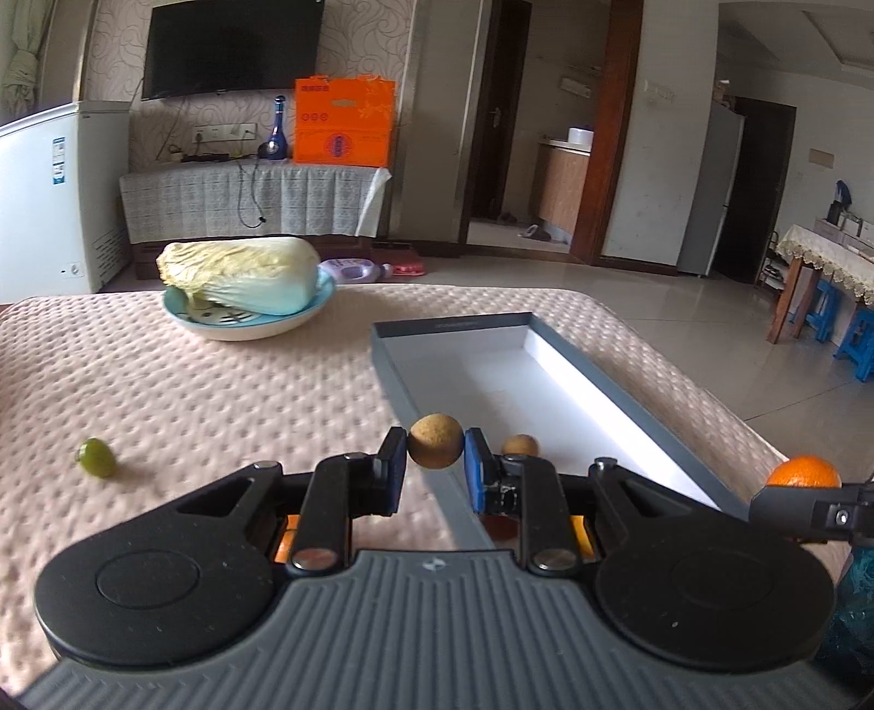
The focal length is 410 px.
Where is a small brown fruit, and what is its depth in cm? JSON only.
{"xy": [435, 442], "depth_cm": 14.6}
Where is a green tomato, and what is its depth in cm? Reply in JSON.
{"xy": [95, 457], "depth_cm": 19.3}
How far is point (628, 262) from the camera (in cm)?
264.0
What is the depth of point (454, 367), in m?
0.38
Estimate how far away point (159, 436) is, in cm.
24.9
